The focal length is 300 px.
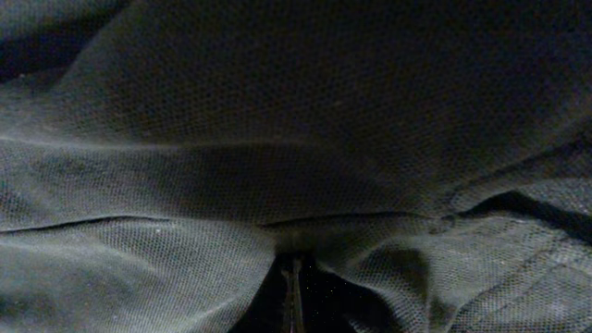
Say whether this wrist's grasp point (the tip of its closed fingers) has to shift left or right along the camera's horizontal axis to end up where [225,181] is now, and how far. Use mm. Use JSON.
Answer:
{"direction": "left", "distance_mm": 17}

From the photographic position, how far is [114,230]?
0.088m

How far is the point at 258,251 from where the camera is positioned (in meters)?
0.090

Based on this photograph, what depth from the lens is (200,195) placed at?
0.259 ft

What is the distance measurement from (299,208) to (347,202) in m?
0.013

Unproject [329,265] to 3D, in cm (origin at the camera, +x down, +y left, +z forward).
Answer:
(3.0, -1.1, 9.0)

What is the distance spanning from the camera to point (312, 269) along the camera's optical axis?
0.276 feet

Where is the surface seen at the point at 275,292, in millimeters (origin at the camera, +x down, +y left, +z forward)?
(29, 4, 67)

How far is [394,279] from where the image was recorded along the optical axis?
0.088 metres

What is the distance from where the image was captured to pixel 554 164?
0.065 meters

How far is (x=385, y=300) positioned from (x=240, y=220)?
50 mm

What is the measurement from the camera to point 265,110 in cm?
6.5

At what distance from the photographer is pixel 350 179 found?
2.98 inches

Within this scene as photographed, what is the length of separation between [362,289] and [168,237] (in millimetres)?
60

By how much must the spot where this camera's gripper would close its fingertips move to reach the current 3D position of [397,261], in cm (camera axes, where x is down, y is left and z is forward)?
(-0.7, -3.0, -0.8)

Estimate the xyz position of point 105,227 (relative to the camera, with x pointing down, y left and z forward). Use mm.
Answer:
(18, 56, 88)

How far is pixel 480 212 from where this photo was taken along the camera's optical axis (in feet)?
0.245

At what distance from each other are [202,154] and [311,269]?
0.043 metres
